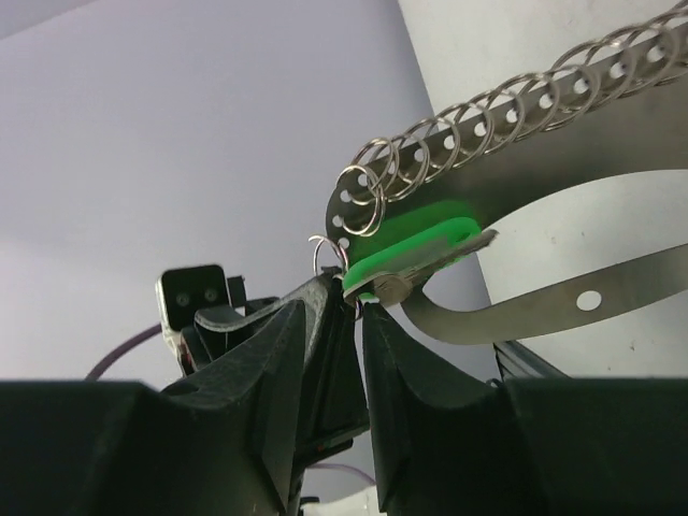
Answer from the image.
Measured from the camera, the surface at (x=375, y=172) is 0.15 meters away.
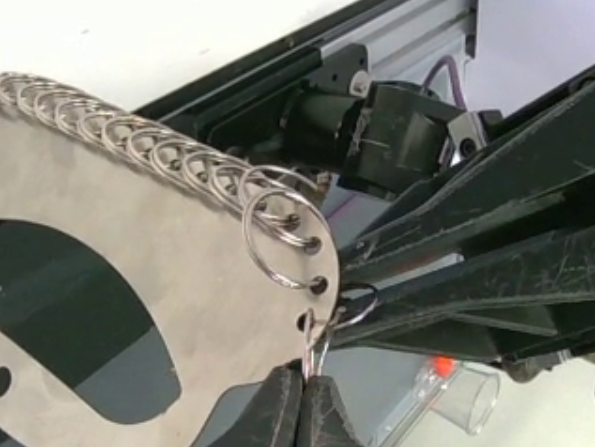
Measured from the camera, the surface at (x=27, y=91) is 0.21 meters away.
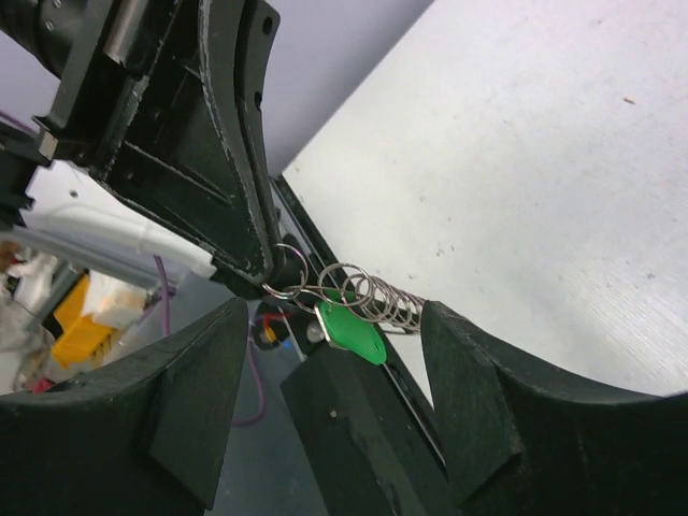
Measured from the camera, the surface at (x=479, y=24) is 0.59 meters away.
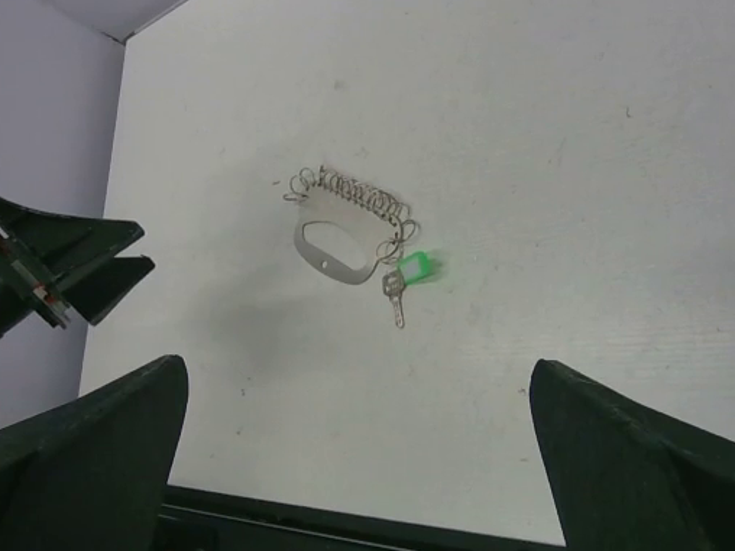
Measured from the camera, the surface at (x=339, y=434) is 0.52 meters away.
